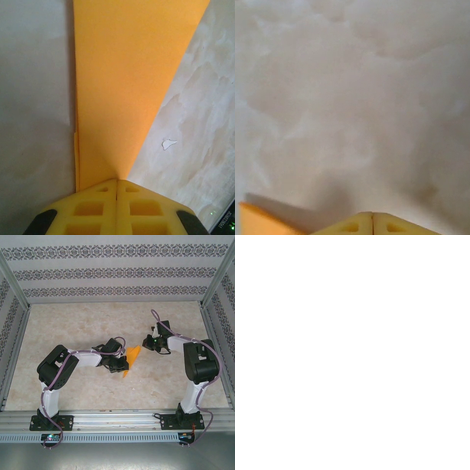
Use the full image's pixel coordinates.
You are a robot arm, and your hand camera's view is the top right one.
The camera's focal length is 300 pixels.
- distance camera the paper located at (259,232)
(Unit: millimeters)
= 152
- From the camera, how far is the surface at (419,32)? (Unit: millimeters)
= 96
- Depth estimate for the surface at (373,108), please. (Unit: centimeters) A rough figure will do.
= 11
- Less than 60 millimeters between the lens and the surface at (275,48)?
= No.
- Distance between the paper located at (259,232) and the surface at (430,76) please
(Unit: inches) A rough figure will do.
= 5
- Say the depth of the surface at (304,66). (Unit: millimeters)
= 128
